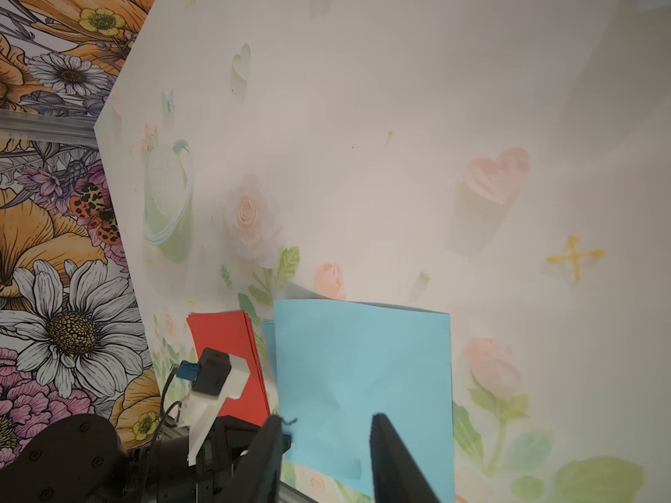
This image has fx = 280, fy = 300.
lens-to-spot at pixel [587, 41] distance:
171 mm
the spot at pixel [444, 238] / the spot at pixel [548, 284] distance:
74 mm
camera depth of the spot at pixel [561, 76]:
180 mm
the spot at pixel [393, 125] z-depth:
246 mm
